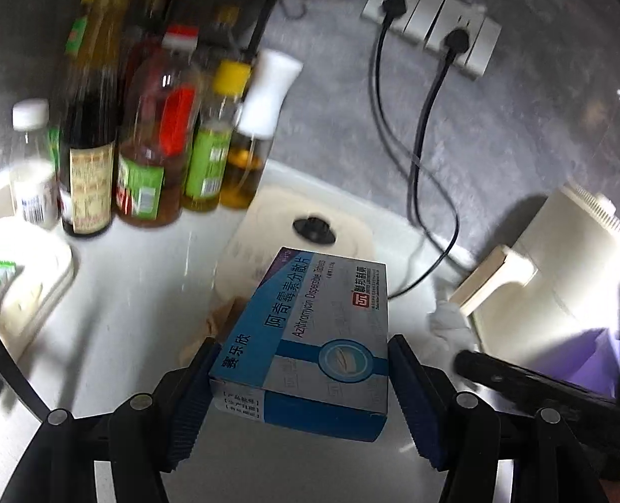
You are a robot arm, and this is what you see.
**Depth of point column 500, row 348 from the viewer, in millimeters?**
331

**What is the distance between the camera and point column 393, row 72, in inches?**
13.7

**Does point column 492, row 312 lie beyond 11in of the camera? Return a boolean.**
True

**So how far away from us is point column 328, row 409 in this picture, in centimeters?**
8.7

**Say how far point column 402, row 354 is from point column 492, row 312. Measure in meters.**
0.353

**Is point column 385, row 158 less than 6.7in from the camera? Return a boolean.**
False

